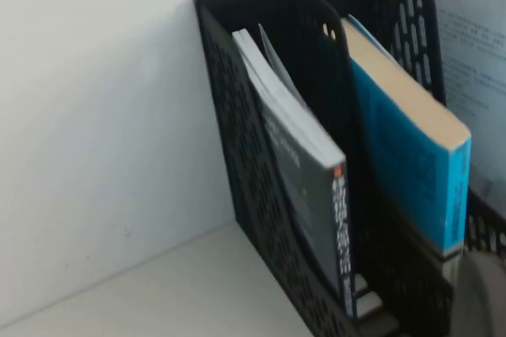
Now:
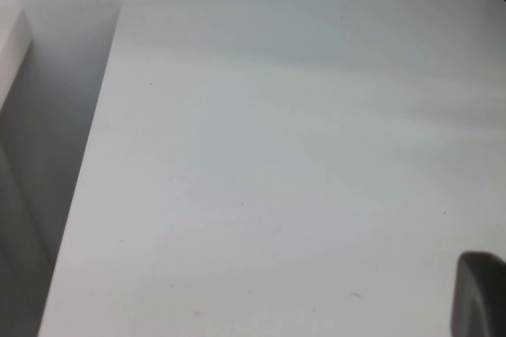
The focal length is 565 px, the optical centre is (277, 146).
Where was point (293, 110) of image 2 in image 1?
out of view
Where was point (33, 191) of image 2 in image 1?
out of view
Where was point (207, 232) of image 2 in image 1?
out of view
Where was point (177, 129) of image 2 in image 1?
out of view
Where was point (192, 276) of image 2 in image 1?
out of view
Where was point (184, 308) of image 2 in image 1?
out of view
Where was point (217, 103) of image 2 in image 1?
out of view
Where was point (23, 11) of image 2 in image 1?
out of view
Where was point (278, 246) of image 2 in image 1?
out of view
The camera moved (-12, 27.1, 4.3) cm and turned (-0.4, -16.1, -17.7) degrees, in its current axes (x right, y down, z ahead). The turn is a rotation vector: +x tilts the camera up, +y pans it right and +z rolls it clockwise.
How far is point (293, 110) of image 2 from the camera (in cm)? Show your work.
In image 1: out of view, so can't triangulate
Depth by eye ≈ 44.3 cm
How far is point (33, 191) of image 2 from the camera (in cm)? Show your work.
In image 1: out of view, so can't triangulate
Depth by eye ≈ 73.4 cm
